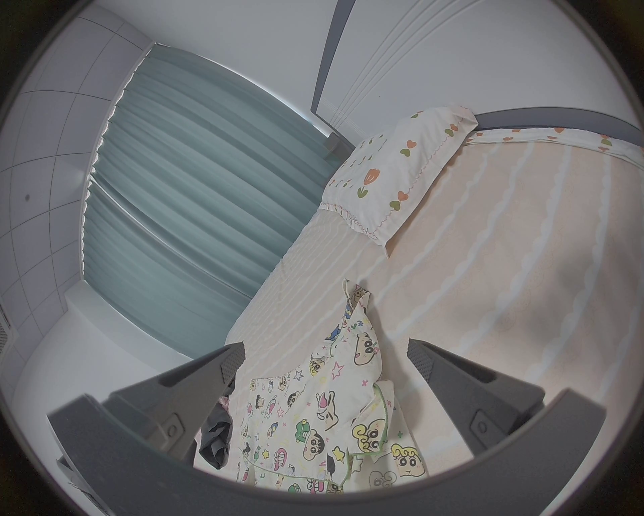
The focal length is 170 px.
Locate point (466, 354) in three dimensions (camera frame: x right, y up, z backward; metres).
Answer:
(0.156, -0.103, -0.137)

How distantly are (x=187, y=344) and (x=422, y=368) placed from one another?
2.858 meters

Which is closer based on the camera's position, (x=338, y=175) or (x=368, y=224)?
(x=368, y=224)

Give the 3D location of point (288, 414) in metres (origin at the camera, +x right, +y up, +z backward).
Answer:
(-0.067, -0.314, -0.274)

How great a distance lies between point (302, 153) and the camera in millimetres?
1310

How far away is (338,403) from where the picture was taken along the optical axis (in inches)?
6.97

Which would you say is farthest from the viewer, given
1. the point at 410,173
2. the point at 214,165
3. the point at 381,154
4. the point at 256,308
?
the point at 214,165

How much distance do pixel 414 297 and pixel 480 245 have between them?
12.1cm

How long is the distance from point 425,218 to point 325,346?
30.8cm

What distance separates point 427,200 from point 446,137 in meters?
0.160

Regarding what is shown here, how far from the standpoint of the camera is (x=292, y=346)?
0.448m

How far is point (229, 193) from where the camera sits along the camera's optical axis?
1310 millimetres

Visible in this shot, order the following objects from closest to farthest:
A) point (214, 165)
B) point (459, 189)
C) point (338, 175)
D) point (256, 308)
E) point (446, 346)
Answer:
point (446, 346)
point (459, 189)
point (338, 175)
point (256, 308)
point (214, 165)

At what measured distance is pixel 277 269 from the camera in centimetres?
116.8

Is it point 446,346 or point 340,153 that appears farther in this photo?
point 340,153

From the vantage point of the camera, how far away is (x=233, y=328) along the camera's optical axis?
1.436m

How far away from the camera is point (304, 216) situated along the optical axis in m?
1.502

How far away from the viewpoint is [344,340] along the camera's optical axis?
0.240 meters

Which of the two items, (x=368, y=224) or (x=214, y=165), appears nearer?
(x=368, y=224)

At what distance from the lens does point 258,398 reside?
41.4 cm

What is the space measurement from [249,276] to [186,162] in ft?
3.955

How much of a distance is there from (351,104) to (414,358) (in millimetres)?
890

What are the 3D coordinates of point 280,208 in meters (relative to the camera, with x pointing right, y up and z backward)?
(-0.355, 0.429, -1.435)
